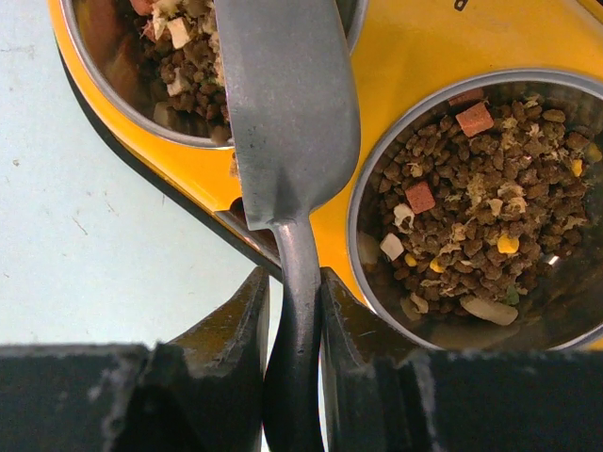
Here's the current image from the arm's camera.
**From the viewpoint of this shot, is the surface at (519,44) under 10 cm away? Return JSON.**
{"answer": false}

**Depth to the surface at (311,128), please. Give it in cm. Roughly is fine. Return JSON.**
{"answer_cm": 12}

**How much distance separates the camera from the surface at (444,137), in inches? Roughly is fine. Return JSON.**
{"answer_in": 8}

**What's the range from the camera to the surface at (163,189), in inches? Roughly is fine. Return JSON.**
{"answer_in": 10}

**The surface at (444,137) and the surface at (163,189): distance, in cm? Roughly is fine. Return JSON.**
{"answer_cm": 16}

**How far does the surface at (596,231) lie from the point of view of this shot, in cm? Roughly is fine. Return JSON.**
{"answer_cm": 21}

